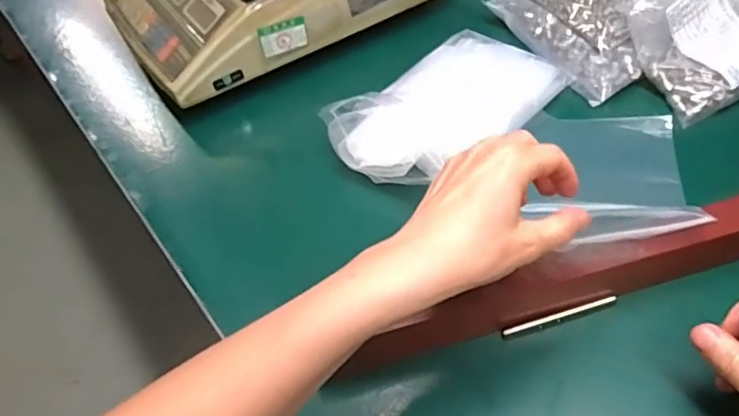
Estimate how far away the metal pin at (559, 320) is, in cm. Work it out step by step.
Opposite edges: (501, 335), (617, 298)
Physical span ≈ 8.0 cm
Apparent span = sqrt((617 - 501)^2 + (335 - 298)^2) = 122 px
Focal length ≈ 580 px
Depth = focal length * physical span / apparent span = 580 * 8.0 / 122 = 38.0 cm
